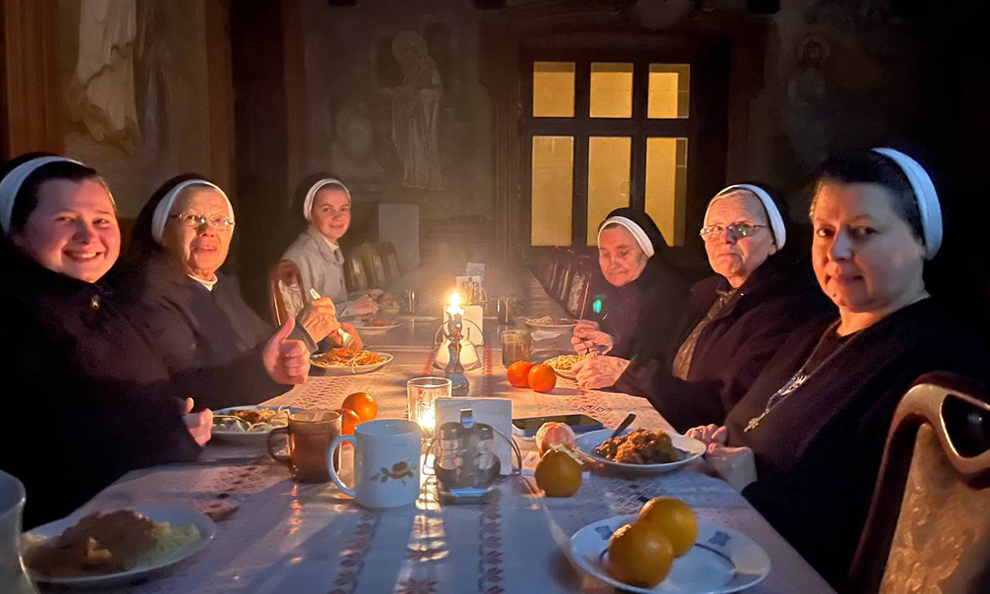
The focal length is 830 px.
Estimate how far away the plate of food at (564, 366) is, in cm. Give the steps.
Endpoints: (542, 363), (578, 362)
Physical size ≈ 12.3 cm
Apparent size = √((578 − 542)² + (363 − 362)²) = 36 px
Distance = focal length × physical size / apparent size = 830 × 12.3 / 36 = 283.6 cm
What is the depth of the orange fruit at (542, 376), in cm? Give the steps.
Endpoints: (542, 363), (542, 393)
Physical size ≈ 8.7 cm
Apparent size = 393 − 363 = 30 px
Distance = focal length × physical size / apparent size = 830 × 8.7 / 30 = 240.7 cm
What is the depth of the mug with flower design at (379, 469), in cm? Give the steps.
Endpoints: (327, 463), (421, 463)
Physical size ≈ 16.4 cm
Apparent size = 421 − 327 = 94 px
Distance = focal length × physical size / apparent size = 830 × 16.4 / 94 = 144.8 cm
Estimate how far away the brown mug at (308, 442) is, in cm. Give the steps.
Endpoints: (267, 435), (340, 434)
Physical size ≈ 14.1 cm
Apparent size = √((340 − 267)² + (435 − 434)²) = 73 px
Distance = focal length × physical size / apparent size = 830 × 14.1 / 73 = 160.3 cm
